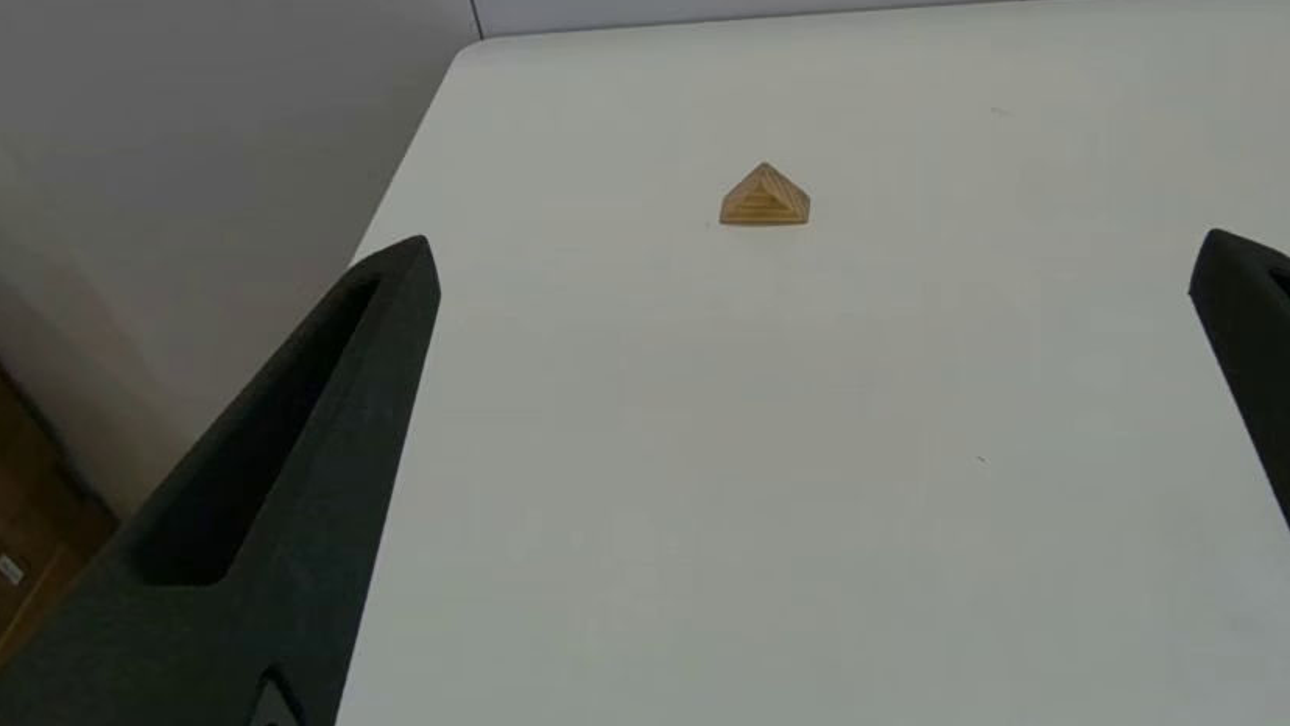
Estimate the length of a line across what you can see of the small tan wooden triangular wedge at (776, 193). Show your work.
Real size: about 4.2 cm
Opposite edges: (728, 193), (806, 193)
Size in the image = 806 - 728 = 78 px
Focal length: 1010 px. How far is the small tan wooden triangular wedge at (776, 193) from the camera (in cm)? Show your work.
Distance from the camera = focal length * real size / size in the image = 1010 * 4.2 / 78 = 54.4 cm
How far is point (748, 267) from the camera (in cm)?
51.4
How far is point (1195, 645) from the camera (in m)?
0.342
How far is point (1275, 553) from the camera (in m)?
0.368
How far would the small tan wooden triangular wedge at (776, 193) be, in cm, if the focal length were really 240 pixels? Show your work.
Distance from the camera = focal length * real size / size in the image = 240 * 4.2 / 78 = 12.9 cm
